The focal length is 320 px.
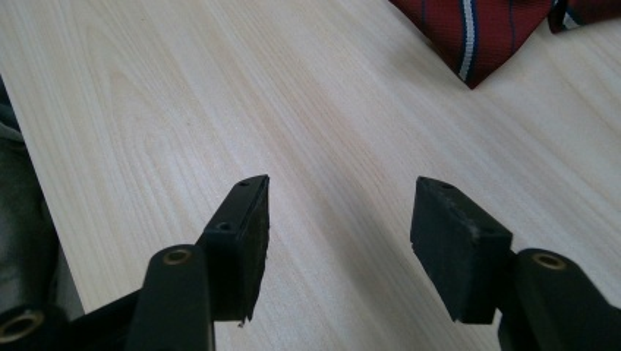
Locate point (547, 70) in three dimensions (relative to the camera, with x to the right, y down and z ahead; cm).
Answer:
(10.6, -4.7, 14.2)

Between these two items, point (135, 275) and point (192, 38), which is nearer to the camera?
point (135, 275)

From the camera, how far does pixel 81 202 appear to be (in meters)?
0.175

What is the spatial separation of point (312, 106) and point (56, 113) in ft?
0.525

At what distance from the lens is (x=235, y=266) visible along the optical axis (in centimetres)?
7.0

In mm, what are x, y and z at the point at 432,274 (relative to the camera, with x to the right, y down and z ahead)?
(34, 28, 89)

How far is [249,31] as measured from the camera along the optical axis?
17.8cm

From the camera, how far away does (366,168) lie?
0.148 metres

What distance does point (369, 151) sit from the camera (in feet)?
0.492

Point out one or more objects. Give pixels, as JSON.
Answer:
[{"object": "red striped tie", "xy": [476, 32]}]

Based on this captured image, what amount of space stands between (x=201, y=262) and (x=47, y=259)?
0.799ft

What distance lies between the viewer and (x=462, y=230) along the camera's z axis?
0.241 feet

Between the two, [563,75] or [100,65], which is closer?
[563,75]

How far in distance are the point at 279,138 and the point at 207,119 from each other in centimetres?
4.3

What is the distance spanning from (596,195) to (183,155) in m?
0.188

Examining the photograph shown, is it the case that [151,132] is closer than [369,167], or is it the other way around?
[369,167]

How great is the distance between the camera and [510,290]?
6.8 cm

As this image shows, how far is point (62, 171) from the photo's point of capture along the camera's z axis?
18.3 centimetres
